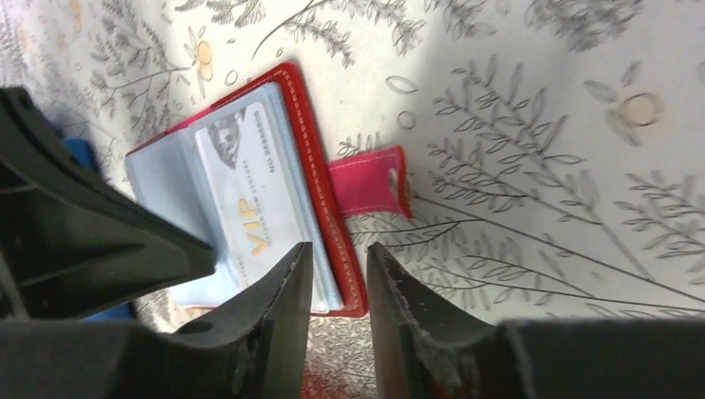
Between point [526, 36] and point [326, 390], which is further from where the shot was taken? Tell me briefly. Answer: Point [326, 390] is the more distant one.
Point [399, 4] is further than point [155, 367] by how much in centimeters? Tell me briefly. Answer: 9.1 cm more distance.
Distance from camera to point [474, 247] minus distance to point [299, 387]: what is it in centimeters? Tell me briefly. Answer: About 2.3 cm further away.
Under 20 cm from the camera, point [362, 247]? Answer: yes
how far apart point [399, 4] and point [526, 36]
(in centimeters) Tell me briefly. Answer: 4.0 cm
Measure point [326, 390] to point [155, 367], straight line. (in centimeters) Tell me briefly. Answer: Looks like 18.2 cm.
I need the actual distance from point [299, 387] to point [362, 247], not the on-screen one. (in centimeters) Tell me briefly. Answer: Roughly 6.3 cm in a straight line.
